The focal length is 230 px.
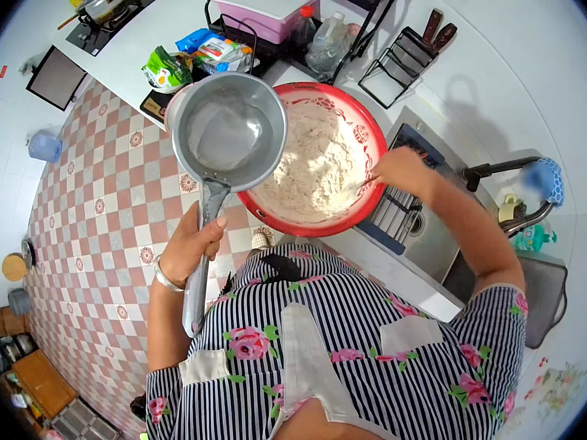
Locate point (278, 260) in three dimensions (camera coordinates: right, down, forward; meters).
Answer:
(-0.028, 0.074, 0.410)

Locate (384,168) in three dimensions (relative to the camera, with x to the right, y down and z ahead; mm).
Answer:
(182, -102, 416)

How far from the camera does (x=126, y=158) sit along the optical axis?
1322 millimetres

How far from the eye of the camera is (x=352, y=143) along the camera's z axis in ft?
1.805

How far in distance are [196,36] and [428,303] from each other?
1.089 meters

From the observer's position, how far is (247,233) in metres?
1.378

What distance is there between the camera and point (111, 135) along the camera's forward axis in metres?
1.315

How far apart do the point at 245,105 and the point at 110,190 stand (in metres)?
2.087

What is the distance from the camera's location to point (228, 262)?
1357 millimetres

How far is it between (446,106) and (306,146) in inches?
20.39

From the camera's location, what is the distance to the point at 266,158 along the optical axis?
40.1 cm

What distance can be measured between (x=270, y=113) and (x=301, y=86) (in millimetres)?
161

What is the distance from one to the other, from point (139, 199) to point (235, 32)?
4.252 feet

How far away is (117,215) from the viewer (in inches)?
51.34

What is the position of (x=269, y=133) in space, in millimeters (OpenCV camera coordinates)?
(-45, -160, 396)

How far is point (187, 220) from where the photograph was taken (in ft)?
0.958

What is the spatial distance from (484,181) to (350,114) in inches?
25.07

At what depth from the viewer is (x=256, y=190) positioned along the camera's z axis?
1.724 feet
